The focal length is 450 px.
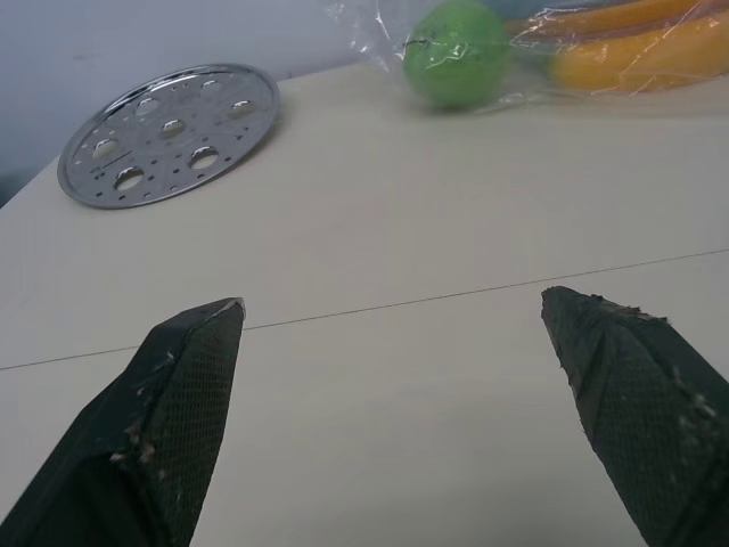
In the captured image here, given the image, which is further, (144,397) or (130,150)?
(130,150)

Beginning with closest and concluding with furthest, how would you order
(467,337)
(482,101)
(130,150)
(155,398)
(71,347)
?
(155,398) → (467,337) → (71,347) → (482,101) → (130,150)

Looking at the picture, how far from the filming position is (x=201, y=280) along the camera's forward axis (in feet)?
0.903

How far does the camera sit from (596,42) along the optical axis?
0.312m

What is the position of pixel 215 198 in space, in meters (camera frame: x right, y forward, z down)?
(-0.115, 0.350, -0.060)

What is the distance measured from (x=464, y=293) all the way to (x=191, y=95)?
0.384 meters

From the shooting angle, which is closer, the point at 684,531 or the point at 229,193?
the point at 684,531

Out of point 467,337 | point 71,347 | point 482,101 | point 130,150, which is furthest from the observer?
point 130,150

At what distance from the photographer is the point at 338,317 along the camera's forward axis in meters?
0.224

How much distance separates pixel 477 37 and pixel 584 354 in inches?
11.49

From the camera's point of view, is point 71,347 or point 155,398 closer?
point 155,398

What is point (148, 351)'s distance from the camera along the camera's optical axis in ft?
0.231

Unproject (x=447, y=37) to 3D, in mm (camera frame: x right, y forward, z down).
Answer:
(60, 319, -171)

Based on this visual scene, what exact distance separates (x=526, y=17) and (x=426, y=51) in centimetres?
7.5

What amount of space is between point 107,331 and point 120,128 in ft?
0.930

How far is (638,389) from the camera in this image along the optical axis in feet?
0.228

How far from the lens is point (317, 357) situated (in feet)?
0.674

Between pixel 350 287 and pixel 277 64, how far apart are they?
347 mm

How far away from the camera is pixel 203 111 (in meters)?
0.441

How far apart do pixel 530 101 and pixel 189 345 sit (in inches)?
13.64

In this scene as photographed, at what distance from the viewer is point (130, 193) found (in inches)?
15.03

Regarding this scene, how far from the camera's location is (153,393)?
62 millimetres

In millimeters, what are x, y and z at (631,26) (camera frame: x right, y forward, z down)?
(183, 303, -170)
